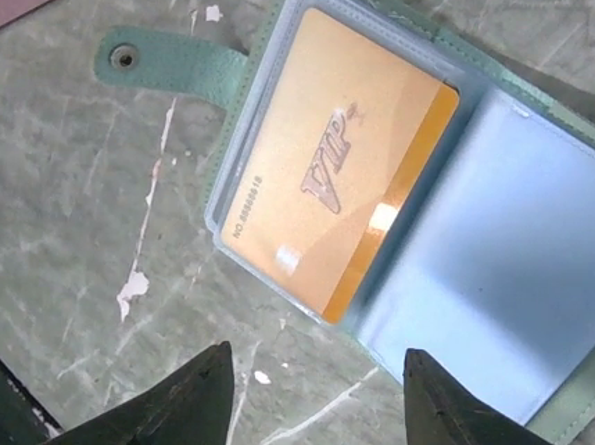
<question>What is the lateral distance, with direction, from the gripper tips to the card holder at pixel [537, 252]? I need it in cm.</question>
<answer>Something like 5.9 cm right.</answer>
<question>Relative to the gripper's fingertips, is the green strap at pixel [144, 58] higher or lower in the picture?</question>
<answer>The green strap at pixel [144, 58] is higher in the picture.</answer>
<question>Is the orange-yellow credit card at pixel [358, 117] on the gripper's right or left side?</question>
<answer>Hmm, right.</answer>
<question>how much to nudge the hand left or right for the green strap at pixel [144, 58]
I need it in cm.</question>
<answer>Around 7.1 cm left.</answer>
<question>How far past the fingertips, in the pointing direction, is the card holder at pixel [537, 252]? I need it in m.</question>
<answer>Still 0.030 m.</answer>
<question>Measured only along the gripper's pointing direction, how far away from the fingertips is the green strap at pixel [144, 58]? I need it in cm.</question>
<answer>It's 13.7 cm.</answer>
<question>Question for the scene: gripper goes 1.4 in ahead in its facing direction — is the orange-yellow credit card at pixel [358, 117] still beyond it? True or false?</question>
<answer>true</answer>
